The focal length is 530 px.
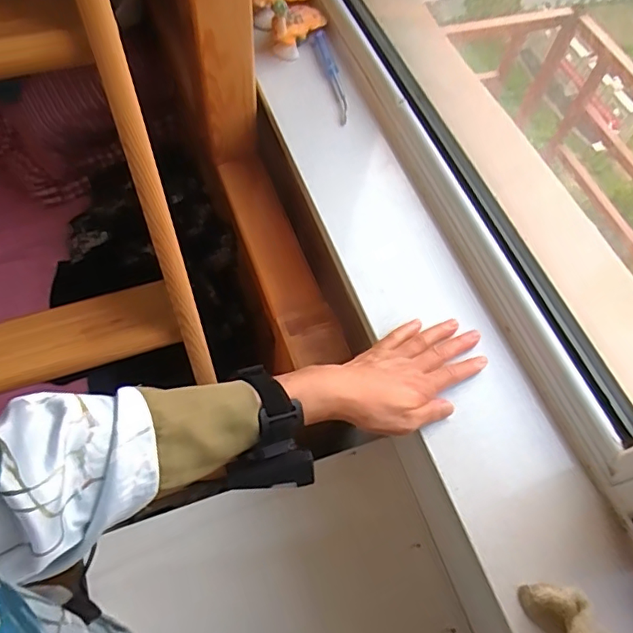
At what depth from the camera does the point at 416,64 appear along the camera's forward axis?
0.684m

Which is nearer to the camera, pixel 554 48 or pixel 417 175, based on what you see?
pixel 417 175

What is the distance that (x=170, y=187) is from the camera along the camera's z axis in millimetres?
1112

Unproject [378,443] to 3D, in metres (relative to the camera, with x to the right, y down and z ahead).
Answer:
(0.081, 0.165, 0.693)

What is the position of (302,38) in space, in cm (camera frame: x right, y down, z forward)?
(-1.9, -37.2, 71.3)

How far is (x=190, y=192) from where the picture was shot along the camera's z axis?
1113mm

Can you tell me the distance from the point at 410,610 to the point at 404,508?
113 millimetres

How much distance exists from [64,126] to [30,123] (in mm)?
98

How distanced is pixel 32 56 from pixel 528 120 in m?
1.316

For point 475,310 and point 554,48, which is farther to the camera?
point 554,48

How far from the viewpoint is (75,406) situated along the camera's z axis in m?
0.338

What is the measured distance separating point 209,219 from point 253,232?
369mm

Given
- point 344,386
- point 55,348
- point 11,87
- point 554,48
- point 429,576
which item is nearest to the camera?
point 344,386

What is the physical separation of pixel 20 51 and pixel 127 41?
71.6 cm

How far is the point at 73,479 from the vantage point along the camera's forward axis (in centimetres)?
32.7

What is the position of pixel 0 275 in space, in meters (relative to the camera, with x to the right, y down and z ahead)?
(-0.659, -0.086, 1.112)

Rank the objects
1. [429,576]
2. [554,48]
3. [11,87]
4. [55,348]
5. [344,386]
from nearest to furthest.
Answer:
[344,386]
[55,348]
[429,576]
[11,87]
[554,48]

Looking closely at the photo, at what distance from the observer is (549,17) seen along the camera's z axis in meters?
1.211

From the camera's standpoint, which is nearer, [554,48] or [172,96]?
[172,96]

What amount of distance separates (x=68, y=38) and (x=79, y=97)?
807mm

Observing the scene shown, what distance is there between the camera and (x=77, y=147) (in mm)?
1122

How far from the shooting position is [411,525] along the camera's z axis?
0.646 m

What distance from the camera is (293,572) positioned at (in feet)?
2.085
